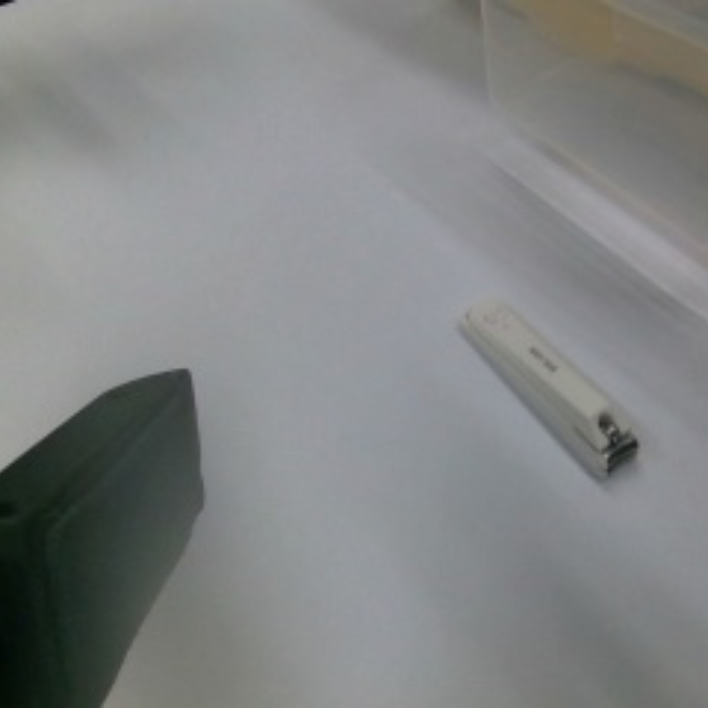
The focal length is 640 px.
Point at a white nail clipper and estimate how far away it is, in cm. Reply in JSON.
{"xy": [588, 420], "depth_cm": 17.0}
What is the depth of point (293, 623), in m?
0.161
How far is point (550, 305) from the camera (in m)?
0.214
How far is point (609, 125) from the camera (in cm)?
19.3
